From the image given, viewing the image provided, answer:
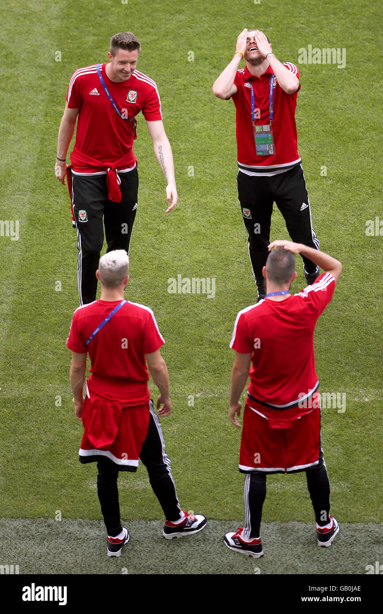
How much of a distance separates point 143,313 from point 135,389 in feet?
1.70

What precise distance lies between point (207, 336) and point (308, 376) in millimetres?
3872

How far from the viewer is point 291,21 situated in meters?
17.6

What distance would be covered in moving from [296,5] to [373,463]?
33.2ft

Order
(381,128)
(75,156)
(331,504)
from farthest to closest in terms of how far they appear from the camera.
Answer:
(381,128)
(75,156)
(331,504)

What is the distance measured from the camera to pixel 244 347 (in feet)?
23.9

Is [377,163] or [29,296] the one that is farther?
[377,163]

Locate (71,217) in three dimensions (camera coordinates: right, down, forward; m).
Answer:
(-1.21, -0.90, 13.84)

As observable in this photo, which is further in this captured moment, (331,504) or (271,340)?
(331,504)

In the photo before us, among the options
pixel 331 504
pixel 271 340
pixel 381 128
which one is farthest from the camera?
pixel 381 128

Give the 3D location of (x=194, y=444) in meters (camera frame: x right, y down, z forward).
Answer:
(0.02, 0.97, 9.73)

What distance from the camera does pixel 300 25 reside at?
17.5m

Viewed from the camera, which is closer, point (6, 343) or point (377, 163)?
point (6, 343)

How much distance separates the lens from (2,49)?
17453 millimetres

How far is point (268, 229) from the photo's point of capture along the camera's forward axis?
11227 millimetres

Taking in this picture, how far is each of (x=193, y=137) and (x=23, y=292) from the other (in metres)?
3.77

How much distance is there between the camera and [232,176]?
1446 centimetres

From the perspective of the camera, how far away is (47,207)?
45.7 feet

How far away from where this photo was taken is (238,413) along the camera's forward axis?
806 cm

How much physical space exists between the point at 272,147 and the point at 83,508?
125 inches

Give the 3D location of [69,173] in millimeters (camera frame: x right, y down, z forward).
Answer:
(-942, -1034, 10617)

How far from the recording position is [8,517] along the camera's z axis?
883cm

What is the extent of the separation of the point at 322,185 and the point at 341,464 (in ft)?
17.4
